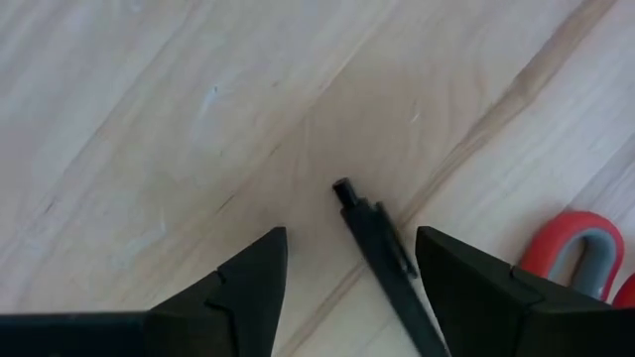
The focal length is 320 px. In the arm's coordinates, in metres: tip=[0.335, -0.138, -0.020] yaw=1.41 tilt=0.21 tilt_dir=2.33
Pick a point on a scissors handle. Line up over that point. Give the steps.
Scissors handle: at (575, 260)
Going straight down, the gripper lands at: (349, 238)
Offset right in the picture ~ 0.068 m
Offset up in the picture ~ -0.003 m
Picture right, in the arm's axes = (cos(yaw), sin(yaw)) = (cos(1.41), sin(1.41)) = (0.160, 0.987)
Picture up, in the arm's axes = (-sin(yaw), cos(yaw)) = (-0.987, 0.160)
Move = offset right * picture right + offset up * picture up = 0.068 * (0.160, 0.987) + (-0.003) * (-0.987, 0.160) = (0.014, 0.067) m
New position = tip + move = (0.335, -0.138) + (0.014, 0.067) = (0.349, -0.071) m
Length of the move = sqrt(0.014**2 + 0.067**2) = 0.068 m
Lined up to begin with (within 0.02 m)? 0.068 >= 0.02, so no
